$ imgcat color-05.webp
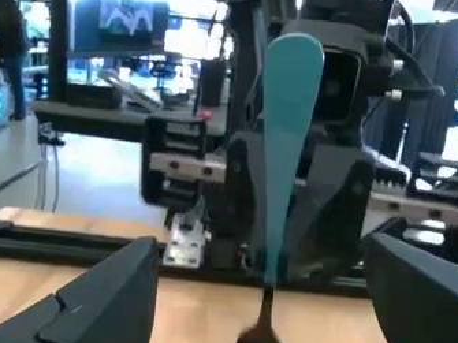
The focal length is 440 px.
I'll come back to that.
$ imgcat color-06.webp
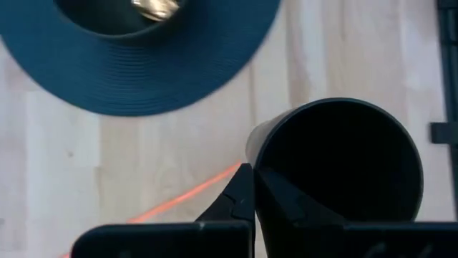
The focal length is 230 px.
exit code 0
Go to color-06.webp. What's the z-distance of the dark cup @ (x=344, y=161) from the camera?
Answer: 145 mm
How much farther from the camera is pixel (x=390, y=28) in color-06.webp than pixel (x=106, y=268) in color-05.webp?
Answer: 195 mm
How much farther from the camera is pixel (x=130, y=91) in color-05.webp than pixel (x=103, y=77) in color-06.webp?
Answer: 801 mm
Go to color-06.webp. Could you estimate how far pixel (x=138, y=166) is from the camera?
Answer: 277 mm
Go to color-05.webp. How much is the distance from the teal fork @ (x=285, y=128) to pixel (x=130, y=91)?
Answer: 989 mm
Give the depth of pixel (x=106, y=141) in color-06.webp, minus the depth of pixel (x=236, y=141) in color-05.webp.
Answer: 53 mm
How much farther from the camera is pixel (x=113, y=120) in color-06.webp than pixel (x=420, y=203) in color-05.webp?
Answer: 51 mm
